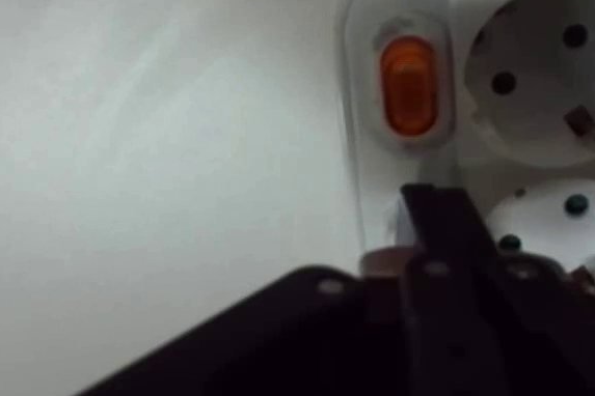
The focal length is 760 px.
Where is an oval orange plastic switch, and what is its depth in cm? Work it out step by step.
Pixel: (409, 90)
Opposite edges: (405, 36), (413, 136)
Size in pixels = √((413 - 405)² + (136 - 36)²) = 100 px
True size ≈ 2.3 cm
Depth = focal length × true size / size in pixels = 760 × 2.3 / 100 = 17.5 cm
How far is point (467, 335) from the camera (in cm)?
10.1
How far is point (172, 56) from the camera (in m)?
0.208
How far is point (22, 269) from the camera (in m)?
0.236
